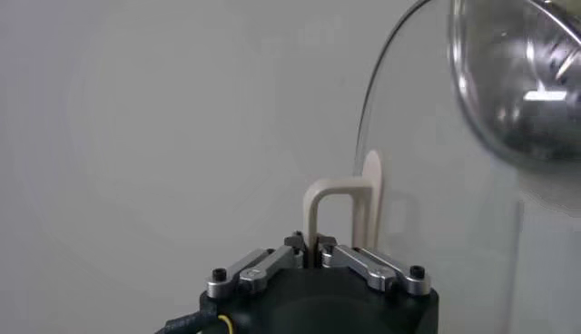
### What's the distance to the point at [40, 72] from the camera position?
57.8 centimetres

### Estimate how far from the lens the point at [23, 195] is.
64.0 centimetres

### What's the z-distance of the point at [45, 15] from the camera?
55.5 centimetres

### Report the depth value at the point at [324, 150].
55.3 centimetres

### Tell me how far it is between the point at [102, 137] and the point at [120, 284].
32.8 centimetres

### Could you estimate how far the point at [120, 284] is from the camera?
66.1 centimetres

